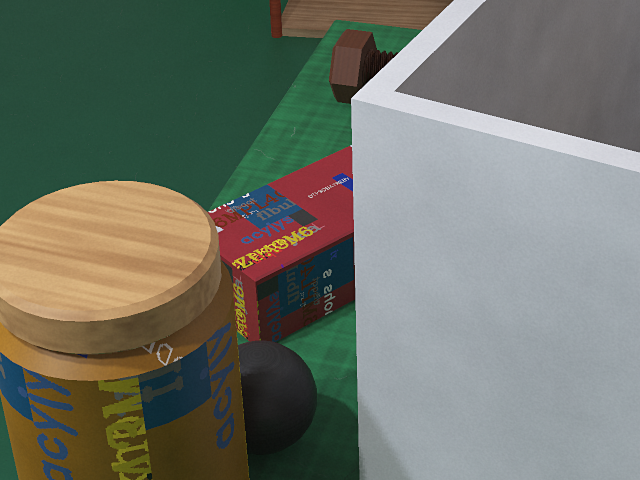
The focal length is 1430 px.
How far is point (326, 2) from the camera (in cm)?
209.5
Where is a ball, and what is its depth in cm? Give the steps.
Position in the image: (275, 396)
Endpoints: (275, 342), (284, 448)
Apparent span = sqrt((284 - 275)^2 + (448 - 342)^2) = 106 px
Physical span: about 3.7 cm
Depth = focal length * physical span / apparent span = 1430 * 3.7 / 106 = 49.9 cm
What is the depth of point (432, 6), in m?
2.073
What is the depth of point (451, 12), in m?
0.408
